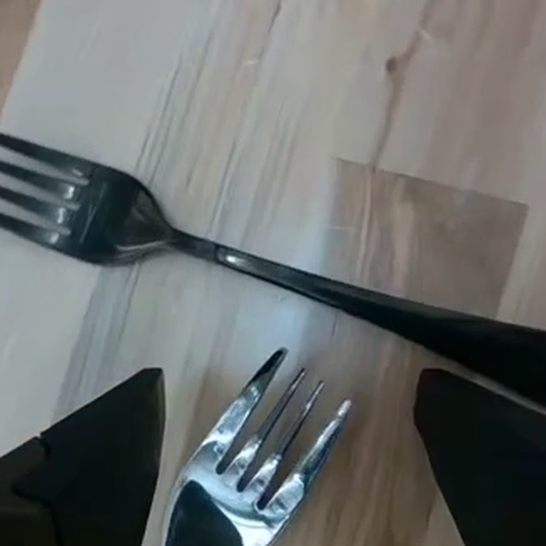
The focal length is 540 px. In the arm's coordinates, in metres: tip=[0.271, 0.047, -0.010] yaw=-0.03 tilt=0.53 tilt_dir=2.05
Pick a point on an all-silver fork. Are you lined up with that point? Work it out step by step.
All-silver fork: at (254, 515)
Going straight down, the gripper lands at: (292, 393)
Offset right in the image ≈ -0.006 m
Offset up in the image ≈ -0.022 m
Image right, in the arm's axes = (cos(yaw), sin(yaw)) = (cos(-0.03), sin(-0.03)) = (1.000, -0.030)
Image up, in the arm's axes = (-sin(yaw), cos(yaw)) = (0.030, 1.000)
Move = offset right · image right + offset up · image up = -0.006 · (1.000, -0.030) + (-0.022) · (0.030, 1.000) = (-0.007, -0.022) m
Target = tip + move = (0.271, 0.047) + (-0.007, -0.022) = (0.264, 0.025) m
Length of the move = √((-0.007)² + (-0.022)²) = 0.023 m
Lined up (within 0.02 m)? 0.023 ≥ 0.02, so no
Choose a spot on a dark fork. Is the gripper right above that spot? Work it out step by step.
Dark fork: at (373, 303)
Going straight down, the gripper lands at: (292, 393)
Offset right in the image ≈ 0.016 m
Offset up in the image ≈ 0.018 m
Image right, in the arm's axes = (cos(yaw), sin(yaw)) = (cos(-0.03), sin(-0.03)) = (1.000, -0.030)
Image up, in the arm's axes = (-sin(yaw), cos(yaw)) = (0.030, 1.000)
Move = offset right · image right + offset up · image up = 0.016 · (1.000, -0.030) + 0.018 · (0.030, 1.000) = (0.017, 0.018) m
Target = tip + move = (0.271, 0.047) + (0.017, 0.018) = (0.288, 0.065) m
Length of the move = √(0.017² + 0.018²) = 0.025 m
Lined up (within 0.02 m)? 0.025 ≥ 0.02, so no
